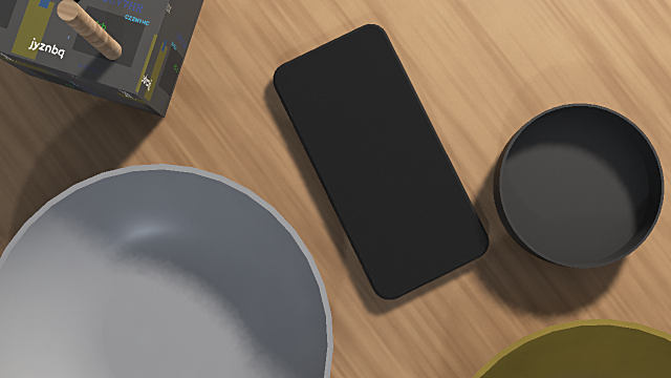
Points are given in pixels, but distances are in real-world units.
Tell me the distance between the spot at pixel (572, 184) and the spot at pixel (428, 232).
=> 8.8 centimeters
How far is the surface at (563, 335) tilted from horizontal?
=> 65 degrees
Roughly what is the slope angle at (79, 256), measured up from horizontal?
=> 34 degrees
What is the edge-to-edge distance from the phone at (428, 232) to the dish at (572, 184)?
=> 1.1 centimeters
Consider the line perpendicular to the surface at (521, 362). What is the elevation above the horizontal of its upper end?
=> 39 degrees
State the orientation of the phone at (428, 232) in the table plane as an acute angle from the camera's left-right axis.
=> 64 degrees
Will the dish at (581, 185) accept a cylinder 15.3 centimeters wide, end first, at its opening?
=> no
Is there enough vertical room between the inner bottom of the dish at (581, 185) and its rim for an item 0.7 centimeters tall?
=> yes
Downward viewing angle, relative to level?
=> 85 degrees
